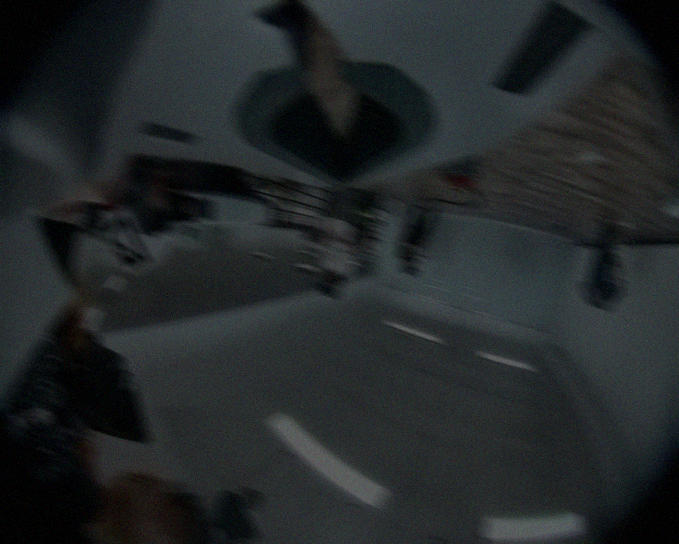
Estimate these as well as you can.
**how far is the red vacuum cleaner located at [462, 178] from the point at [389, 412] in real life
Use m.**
3.61m

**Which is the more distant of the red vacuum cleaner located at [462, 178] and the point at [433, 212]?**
the point at [433, 212]

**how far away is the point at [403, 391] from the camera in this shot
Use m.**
2.86m

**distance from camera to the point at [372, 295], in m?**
5.47m

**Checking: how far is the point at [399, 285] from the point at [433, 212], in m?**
2.38m

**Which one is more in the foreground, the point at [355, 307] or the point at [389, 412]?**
the point at [389, 412]

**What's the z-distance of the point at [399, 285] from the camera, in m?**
4.90m

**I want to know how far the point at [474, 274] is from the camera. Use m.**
3.61m

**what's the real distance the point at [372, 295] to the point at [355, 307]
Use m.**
0.88m

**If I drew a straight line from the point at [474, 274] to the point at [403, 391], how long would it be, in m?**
3.38m

